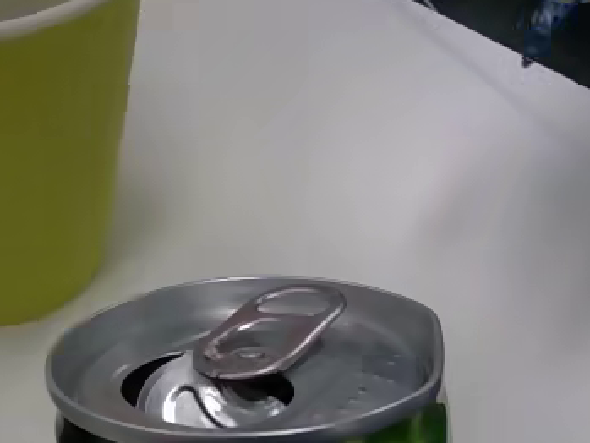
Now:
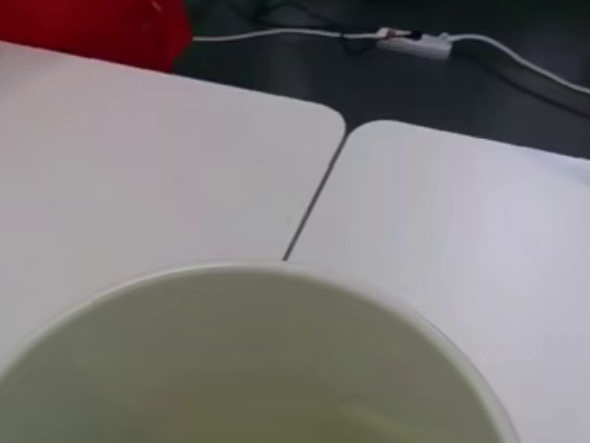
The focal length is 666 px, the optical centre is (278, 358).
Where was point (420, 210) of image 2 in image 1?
out of view
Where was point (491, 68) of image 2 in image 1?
hidden
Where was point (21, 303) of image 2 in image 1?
out of view
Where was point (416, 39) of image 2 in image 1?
out of view
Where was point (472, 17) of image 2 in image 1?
out of view
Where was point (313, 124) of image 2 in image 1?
out of view
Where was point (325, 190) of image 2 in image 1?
out of view
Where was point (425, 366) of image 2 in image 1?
out of view
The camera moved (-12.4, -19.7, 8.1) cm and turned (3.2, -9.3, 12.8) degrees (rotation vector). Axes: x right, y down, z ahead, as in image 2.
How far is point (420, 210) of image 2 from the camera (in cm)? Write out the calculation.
In image 1: out of view, so can't triangulate
Estimated depth ~ 59.6 cm
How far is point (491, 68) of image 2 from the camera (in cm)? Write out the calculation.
In image 1: hidden, so can't triangulate
Estimated depth ~ 201.6 cm
